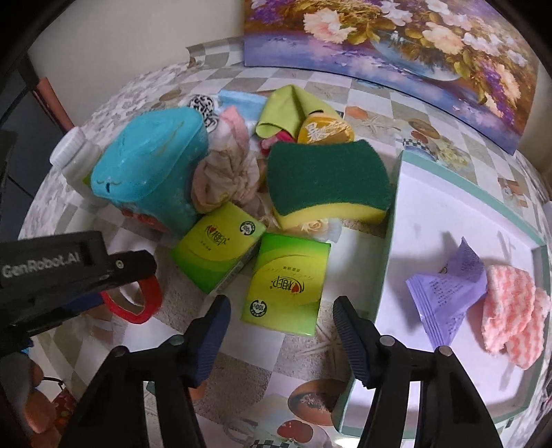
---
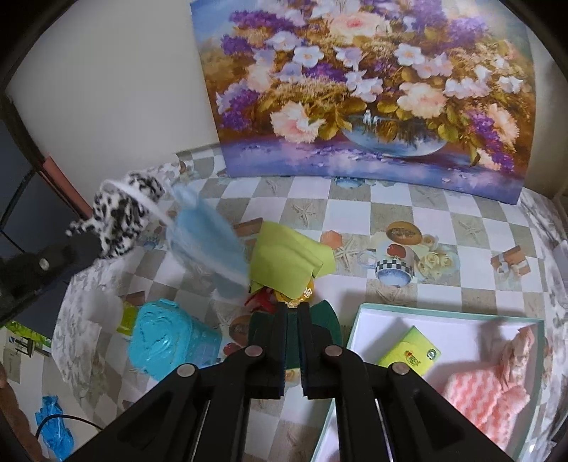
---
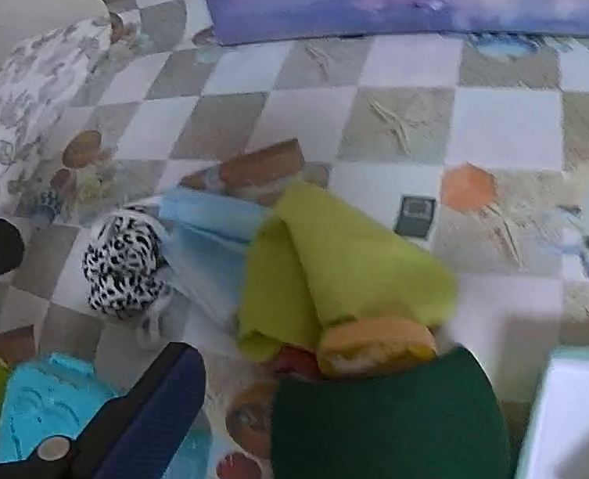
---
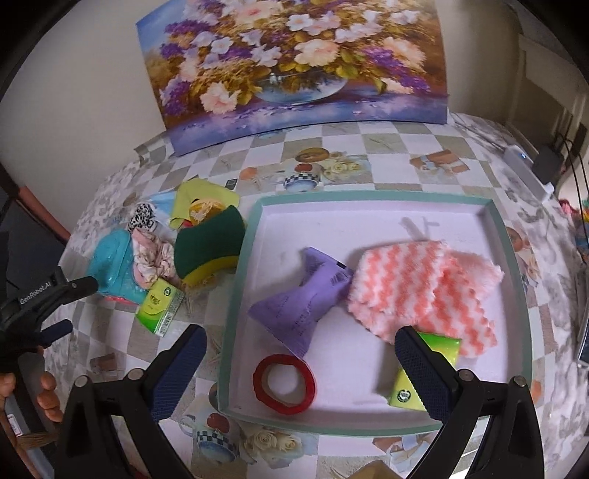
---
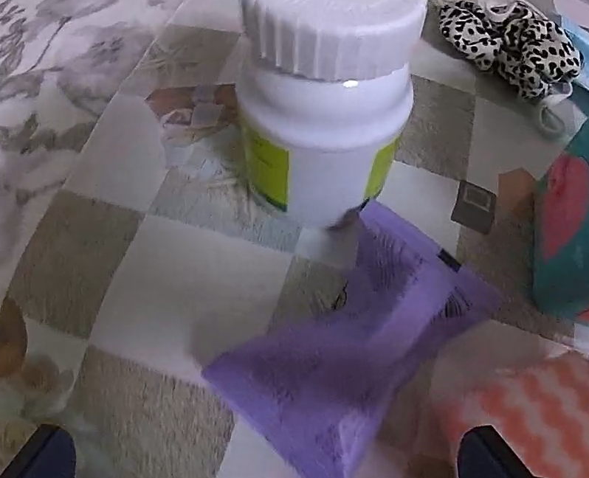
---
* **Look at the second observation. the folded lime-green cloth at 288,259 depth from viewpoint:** 25.2 cm
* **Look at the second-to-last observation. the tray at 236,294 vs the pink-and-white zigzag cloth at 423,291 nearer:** the pink-and-white zigzag cloth
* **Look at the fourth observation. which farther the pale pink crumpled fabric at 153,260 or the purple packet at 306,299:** the pale pink crumpled fabric
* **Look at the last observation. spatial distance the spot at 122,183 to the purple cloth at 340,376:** 13.4 cm
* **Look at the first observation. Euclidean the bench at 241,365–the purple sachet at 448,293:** 15.4 cm
